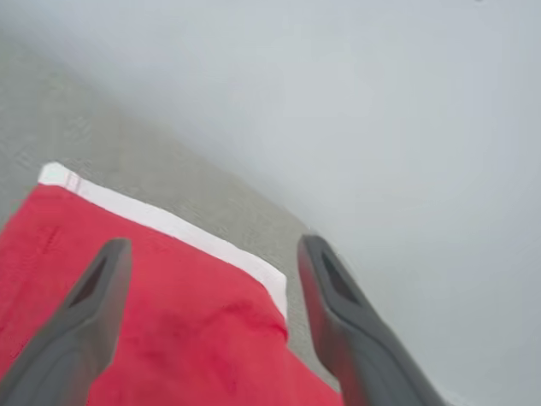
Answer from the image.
Question: Which is the more faraway one, point x=230, y=391 or point x=449, y=387?
Answer: Point x=449, y=387

Question: need distance the garment seen at x=176, y=386 to point x=208, y=247
Answer: ~79 mm

Question: From where the camera is, is the garment seen at x=176, y=386 the more distant one compared to point x=107, y=132? True or false?
Answer: False

